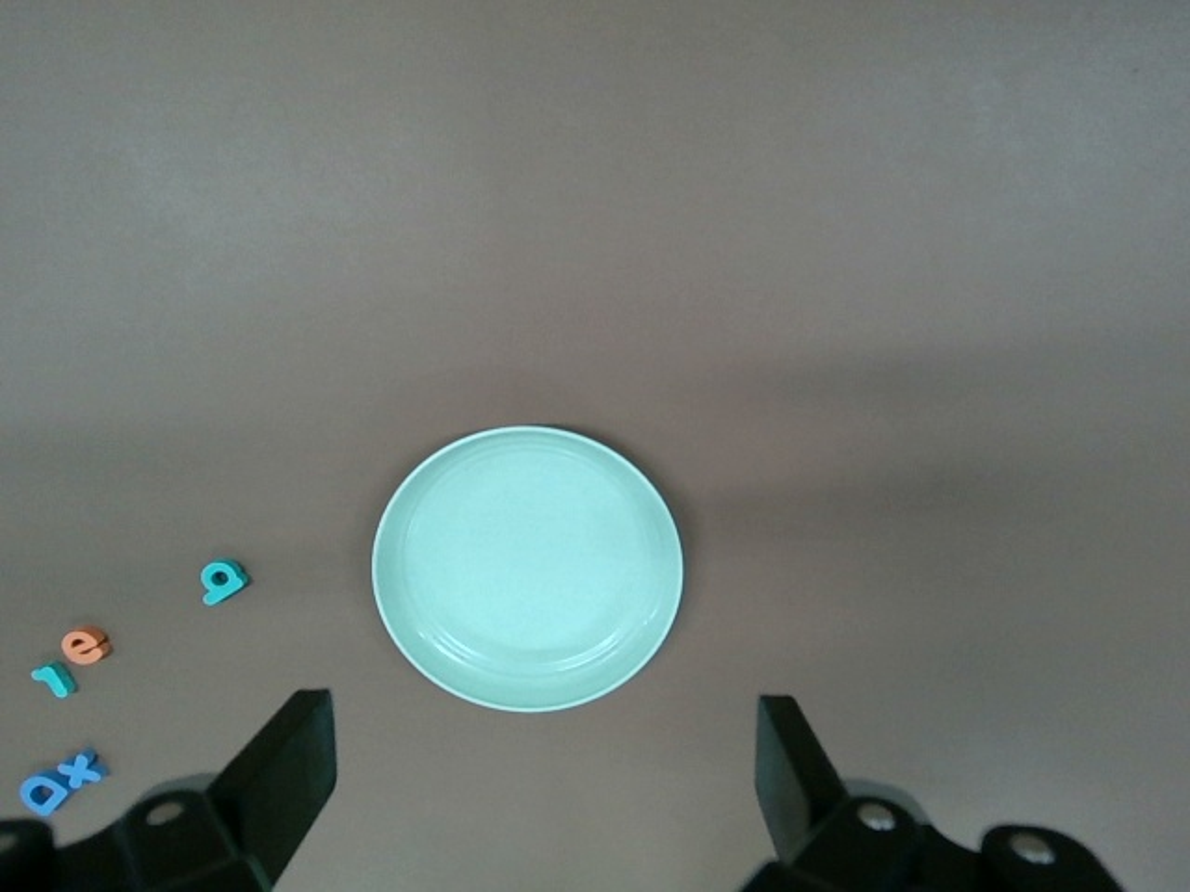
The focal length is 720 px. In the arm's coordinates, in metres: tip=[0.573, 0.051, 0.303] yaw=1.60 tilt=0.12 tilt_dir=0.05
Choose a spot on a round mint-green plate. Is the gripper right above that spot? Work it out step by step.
Round mint-green plate: at (527, 556)
Where the gripper would land: (575, 439)
Offset right in the image ≈ -0.034 m
Offset up in the image ≈ -0.084 m
Image right, in the arm's axes = (cos(yaw), sin(yaw)) = (cos(1.60), sin(1.60)) = (-0.029, 1.000)
Image up, in the arm's axes = (-sin(yaw), cos(yaw)) = (-1.000, -0.029)
Move = offset right × image right + offset up × image up = -0.034 × (-0.029, 1.000) + (-0.084) × (-1.000, -0.029) = (0.085, -0.032) m
New position = tip + move = (0.573, 0.051) + (0.085, -0.032) = (0.658, 0.019) m
Length of the move = √(0.085² + (-0.032)²) = 0.091 m
Lined up (within 0.02 m)? 0.091 ≥ 0.02, so no
